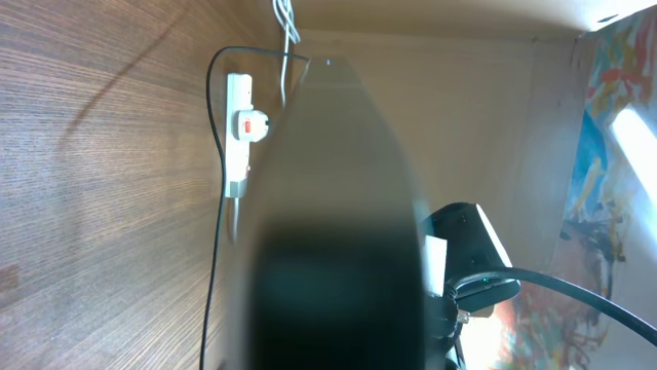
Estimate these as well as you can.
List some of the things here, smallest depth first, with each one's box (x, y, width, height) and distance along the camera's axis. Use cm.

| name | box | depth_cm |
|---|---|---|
| white power plug | [234, 110, 35, 33] | 51.9 |
| white power strip | [225, 73, 29, 125] | 52.8 |
| colorful painting | [492, 9, 165, 361] | 254.1 |

